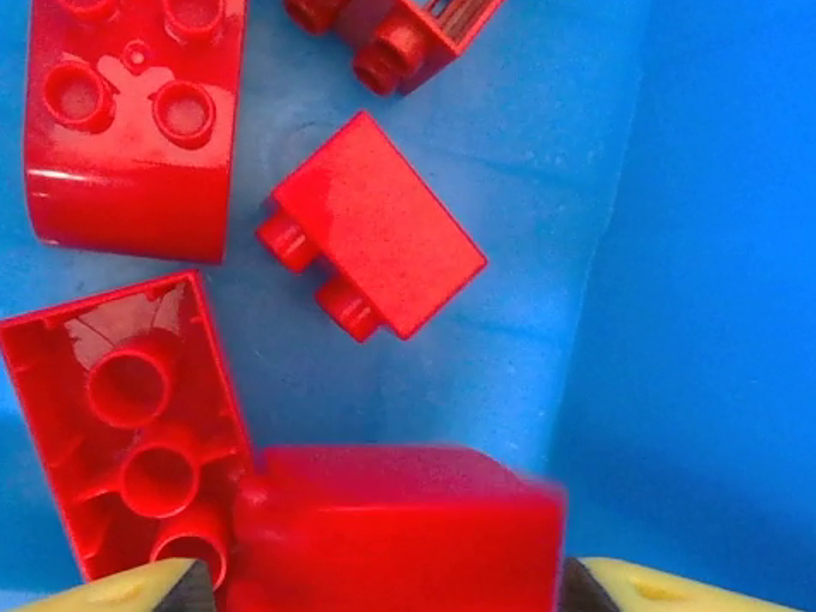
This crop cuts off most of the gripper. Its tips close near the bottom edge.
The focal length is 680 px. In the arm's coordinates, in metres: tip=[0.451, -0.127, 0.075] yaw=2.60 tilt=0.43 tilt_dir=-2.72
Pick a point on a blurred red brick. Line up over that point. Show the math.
Blurred red brick: pixel (391, 585)
Where the gripper would land: (386, 594)
Offset right in the picture ≈ 0.001 m
Offset up in the picture ≈ 0.003 m
Picture right, in the arm's axes = (cos(yaw), sin(yaw)) = (cos(2.60), sin(2.60)) = (-0.857, 0.516)
Picture up, in the arm's axes = (-sin(yaw), cos(yaw)) = (-0.516, -0.857)
Move = offset right · picture right + offset up · picture up = 0.001 · (-0.857, 0.516) + 0.003 · (-0.516, -0.857) = (-0.002, -0.002) m
Target = tip + move = (0.451, -0.127) + (-0.002, -0.002) = (0.449, -0.129) m
Length of the move = √((-0.002)² + (-0.002)²) = 0.003 m
Already lined up (within 0.02 m)? 0.003 < 0.02, so yes
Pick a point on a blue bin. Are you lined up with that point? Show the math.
Blue bin: pixel (768, 270)
Where the gripper would land: (386, 594)
Offset right in the picture ≈ 0.061 m
Offset up in the picture ≈ 0.045 m
Picture right, in the arm's axes = (cos(yaw), sin(yaw)) = (cos(2.60), sin(2.60)) = (-0.857, 0.516)
Picture up, in the arm's axes = (-sin(yaw), cos(yaw)) = (-0.516, -0.857)
Move = offset right · picture right + offset up · picture up = 0.061 · (-0.857, 0.516) + 0.045 · (-0.516, -0.857) = (-0.075, -0.007) m
Target = tip + move = (0.451, -0.127) + (-0.075, -0.007) = (0.376, -0.134) m
Length of the move = √((-0.075)² + (-0.007)²) = 0.075 m
Lined up (within 0.02 m)? 0.075 ≥ 0.02, so no
